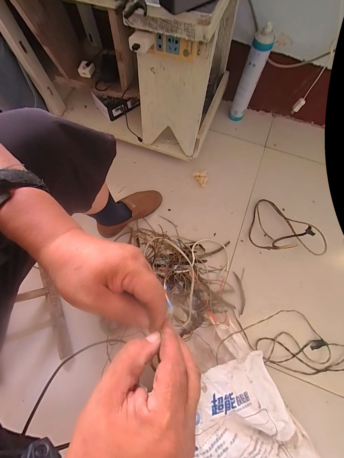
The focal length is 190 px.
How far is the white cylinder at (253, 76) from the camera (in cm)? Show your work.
Edge pixels: (270, 21), (234, 120)
Real size: about 39.8 cm
Size in the image = sqrt((270 - 234)^2 + (120 - 21)^2) = 105 px
Depth = focal length * real size / size in the image = 190 * 39.8 / 105 = 72.0 cm
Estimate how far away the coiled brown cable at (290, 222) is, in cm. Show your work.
Edge pixels: (250, 224), (327, 244)
Real size: about 27.9 cm
Size in the image = sqrt((327 - 250)^2 + (244 - 224)^2) = 80 px
Depth = focal length * real size / size in the image = 190 * 27.9 / 80 = 66.3 cm
